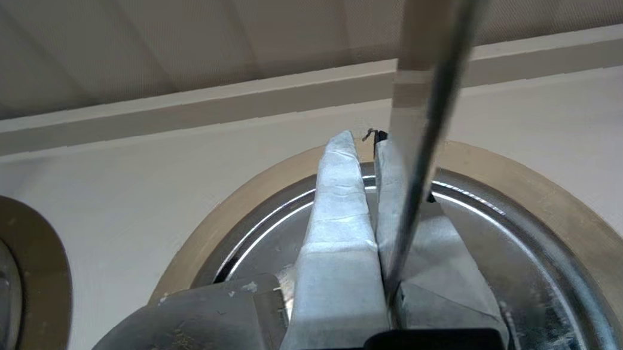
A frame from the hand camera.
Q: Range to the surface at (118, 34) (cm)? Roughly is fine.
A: 28
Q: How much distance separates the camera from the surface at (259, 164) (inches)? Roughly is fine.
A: 11
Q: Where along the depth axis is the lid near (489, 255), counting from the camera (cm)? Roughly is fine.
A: 22
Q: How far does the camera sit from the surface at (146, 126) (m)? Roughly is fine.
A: 0.31
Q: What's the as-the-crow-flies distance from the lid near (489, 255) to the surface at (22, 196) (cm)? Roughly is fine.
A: 34
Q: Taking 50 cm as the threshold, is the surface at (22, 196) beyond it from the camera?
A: No
